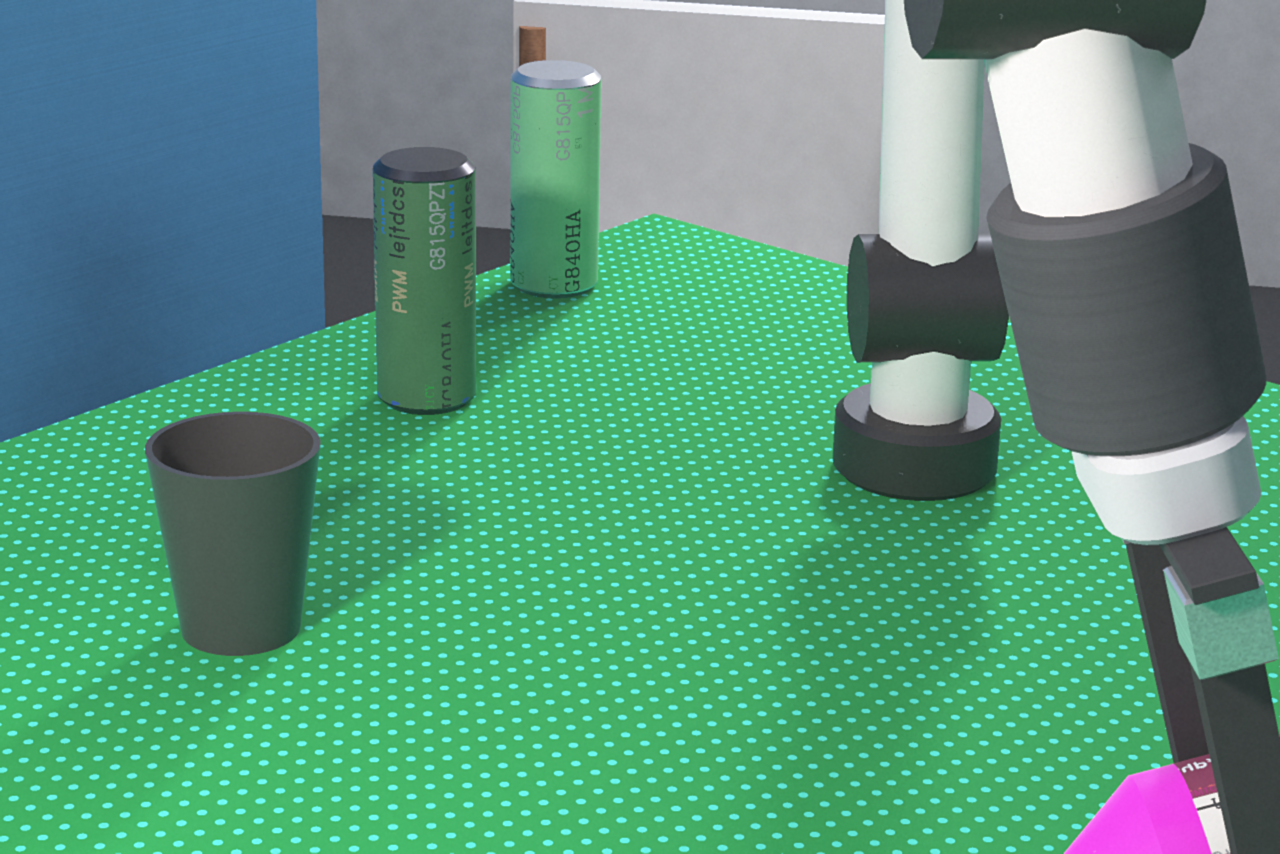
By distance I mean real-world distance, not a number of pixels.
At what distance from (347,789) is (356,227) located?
363.4cm

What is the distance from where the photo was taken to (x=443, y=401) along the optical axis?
1.335 m

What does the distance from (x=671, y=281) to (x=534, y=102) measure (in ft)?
0.495

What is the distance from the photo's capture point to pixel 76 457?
127.9 centimetres

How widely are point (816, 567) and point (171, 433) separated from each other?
0.998 ft

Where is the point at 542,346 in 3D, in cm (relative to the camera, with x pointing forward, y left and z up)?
(143.8, 5.5, 4.6)

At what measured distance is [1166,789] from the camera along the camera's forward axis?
0.768 meters

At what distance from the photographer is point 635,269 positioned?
156.5 centimetres

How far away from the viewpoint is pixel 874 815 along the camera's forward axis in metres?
0.977

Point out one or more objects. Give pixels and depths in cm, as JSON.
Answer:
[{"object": "can", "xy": [425, 279], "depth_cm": 130.7}]

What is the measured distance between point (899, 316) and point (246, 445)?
323 millimetres

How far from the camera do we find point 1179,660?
0.792 metres

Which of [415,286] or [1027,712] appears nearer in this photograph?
[1027,712]

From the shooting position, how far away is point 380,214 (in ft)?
4.281

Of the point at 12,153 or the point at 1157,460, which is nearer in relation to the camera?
the point at 1157,460

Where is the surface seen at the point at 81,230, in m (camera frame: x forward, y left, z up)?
(1.726, 0.381, 0.134)

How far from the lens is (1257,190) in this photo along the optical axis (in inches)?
169.81

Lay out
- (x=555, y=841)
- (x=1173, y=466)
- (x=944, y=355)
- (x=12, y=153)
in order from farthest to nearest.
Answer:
(x=12, y=153)
(x=944, y=355)
(x=555, y=841)
(x=1173, y=466)
